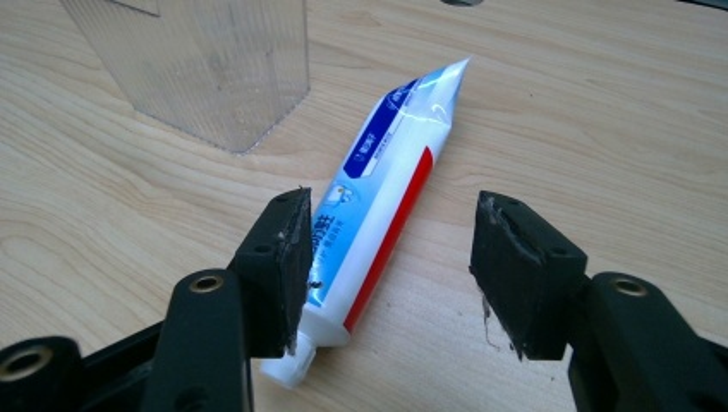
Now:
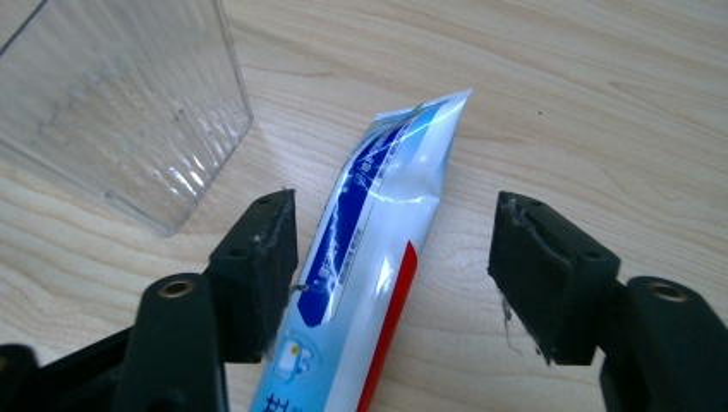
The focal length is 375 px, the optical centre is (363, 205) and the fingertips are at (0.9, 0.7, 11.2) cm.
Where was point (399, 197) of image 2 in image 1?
[421, 116]
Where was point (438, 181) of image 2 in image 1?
[448, 113]
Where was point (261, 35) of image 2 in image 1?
[319, 44]
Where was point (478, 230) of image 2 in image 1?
[482, 164]
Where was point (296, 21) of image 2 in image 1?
[344, 37]
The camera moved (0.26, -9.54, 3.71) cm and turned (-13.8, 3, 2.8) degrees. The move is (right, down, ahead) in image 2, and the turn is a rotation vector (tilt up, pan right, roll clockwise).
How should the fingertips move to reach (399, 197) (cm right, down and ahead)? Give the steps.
In image 1: (421, 116)
Lens distortion: small
Corrected for the turn = (421, 116) rotated by (13.8, -3, -2.8) degrees = (398, 11)
Shift in y = 11 - 197 = -186 px
Pixels from centre = 11 - 205 = -194 px
Depth = (focal length * move down - pixels from centre * move ahead) / shift = (375 * (-9.54) - (-194) * 3.71) / (-186) = (-3577.5 - (-719.74)) / (-186) = -2857.76 / (-186) = 15.4 cm
Right of the camera = (x - centre x) * depth / focal length = (399 - 363) * 15.4 / 375 = 1.5 cm
Down from the camera = (y - centre y) * depth / focal length = (197 - 205) * 15.4 / 375 = -0.3 cm
Offset = (right, down, depth) - fingertips = (1.5, -0.3, 15.4) - (0.9, 0.7, 11.2) = (0.6, -1.0, 4.2) cm
If I closed now, would that point be between the fingertips? no
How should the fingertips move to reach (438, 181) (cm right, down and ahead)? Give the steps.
In image 1: (448, 113)
Lens distortion: small
Corrected for the turn = (448, 113) rotated by (13.8, -3, -2.8) degrees = (427, 7)
Shift in y = 7 - 181 = -174 px
Pixels from centre = 7 - 205 = -198 px
Depth = (focal length * move down - pixels from centre * move ahead) / shift = (375 * (-9.54) - (-198) * 3.71) / (-174) = (-3577.5 - (-734.58)) / (-174) = -2842.92 / (-174) = 16.3 cm
Right of the camera = (x - centre x) * depth / focal length = (438 - 363) * 16.3 / 375 = 3.3 cm
Down from the camera = (y - centre y) * depth / focal length = (181 - 205) * 16.3 / 375 = -1.0 cm
Offset = (right, down, depth) - fingertips = (3.3, -1.0, 16.3) - (0.9, 0.7, 11.2) = (2.4, -1.7, 5.1) cm
If I closed now, would that point be between the fingertips? no
